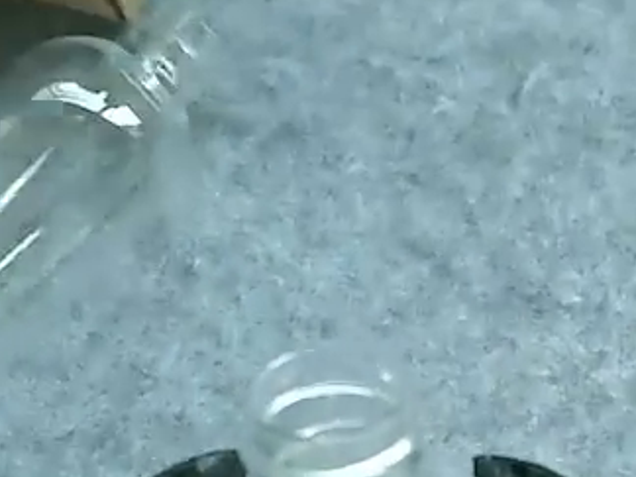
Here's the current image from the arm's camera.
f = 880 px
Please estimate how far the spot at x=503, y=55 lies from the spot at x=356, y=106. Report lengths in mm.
38 mm
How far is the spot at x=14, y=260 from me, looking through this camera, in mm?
212 mm
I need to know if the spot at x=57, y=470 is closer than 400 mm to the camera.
yes
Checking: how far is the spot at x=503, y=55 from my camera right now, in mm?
216 mm
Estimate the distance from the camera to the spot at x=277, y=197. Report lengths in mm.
214 mm
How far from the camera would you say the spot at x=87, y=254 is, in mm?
213 mm
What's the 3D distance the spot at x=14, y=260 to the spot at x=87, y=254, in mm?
16 mm
